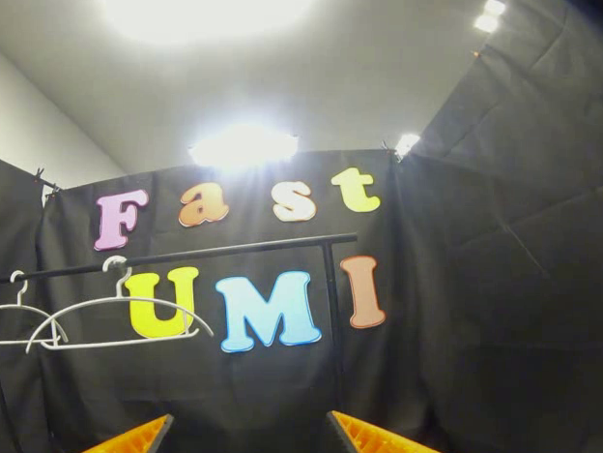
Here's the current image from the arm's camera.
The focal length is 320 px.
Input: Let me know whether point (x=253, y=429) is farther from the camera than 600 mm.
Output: yes
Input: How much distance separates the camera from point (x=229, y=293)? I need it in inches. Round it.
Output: 42 in
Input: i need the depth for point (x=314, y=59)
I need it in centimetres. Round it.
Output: 206 cm
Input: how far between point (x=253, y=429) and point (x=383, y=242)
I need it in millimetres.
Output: 938 mm
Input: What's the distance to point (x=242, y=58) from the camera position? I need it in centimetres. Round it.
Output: 197 cm
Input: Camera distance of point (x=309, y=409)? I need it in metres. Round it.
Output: 0.89 m
